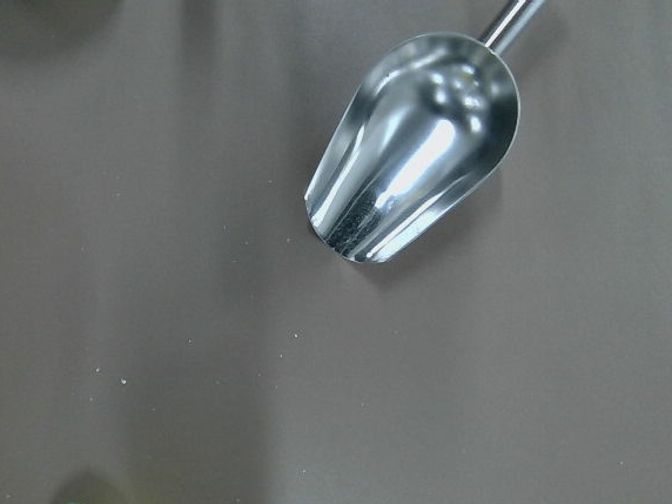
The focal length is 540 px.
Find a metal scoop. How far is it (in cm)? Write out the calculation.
Pixel: (412, 147)
Edges: (317, 235), (517, 35)
Size in the image = sqrt((517 - 317)^2 + (235 - 35)^2) = 283 px
True size: about 17.0 cm
Depth = focal length * true size / size in the image = 540 * 17.0 / 283 = 32.4 cm
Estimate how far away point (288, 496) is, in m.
0.35
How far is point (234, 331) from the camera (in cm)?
36.0
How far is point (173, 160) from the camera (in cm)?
37.3
